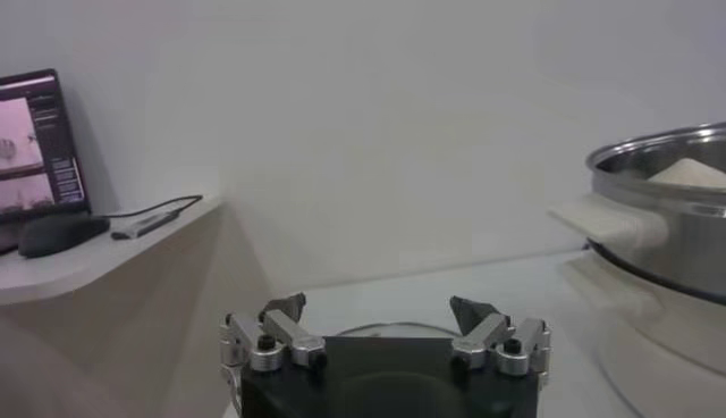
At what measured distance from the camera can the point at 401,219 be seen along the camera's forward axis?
652mm

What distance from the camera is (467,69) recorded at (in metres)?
0.586

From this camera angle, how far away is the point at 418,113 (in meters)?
0.607

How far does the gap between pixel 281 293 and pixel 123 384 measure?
43.5 cm

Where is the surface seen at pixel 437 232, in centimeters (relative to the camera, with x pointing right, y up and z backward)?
(12.7, -3.8, -65.3)

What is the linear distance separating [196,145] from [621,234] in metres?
0.624

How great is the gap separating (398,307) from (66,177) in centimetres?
60.8

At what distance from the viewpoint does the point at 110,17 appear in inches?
23.70

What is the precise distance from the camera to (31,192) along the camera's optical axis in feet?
2.104

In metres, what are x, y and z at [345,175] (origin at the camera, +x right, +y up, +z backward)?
(-0.033, 0.060, -0.641)

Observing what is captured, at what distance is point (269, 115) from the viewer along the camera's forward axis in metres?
0.624

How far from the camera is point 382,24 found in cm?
57.7

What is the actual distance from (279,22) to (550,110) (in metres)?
0.453

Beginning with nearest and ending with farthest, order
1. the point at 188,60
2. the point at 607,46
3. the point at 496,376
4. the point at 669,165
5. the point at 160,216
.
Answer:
the point at 496,376 → the point at 669,165 → the point at 160,216 → the point at 607,46 → the point at 188,60

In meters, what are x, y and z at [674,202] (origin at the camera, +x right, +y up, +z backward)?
(0.200, 0.005, -0.239)

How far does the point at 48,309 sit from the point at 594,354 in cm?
97.3

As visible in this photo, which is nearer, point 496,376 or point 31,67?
point 496,376

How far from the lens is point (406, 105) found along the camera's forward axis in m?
0.605

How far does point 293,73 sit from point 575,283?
1.645 ft

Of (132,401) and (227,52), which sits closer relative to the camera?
(227,52)

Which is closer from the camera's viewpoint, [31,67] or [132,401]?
[31,67]

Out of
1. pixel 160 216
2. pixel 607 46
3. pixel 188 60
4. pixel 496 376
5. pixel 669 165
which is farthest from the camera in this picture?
pixel 188 60

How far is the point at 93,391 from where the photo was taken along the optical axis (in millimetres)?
811
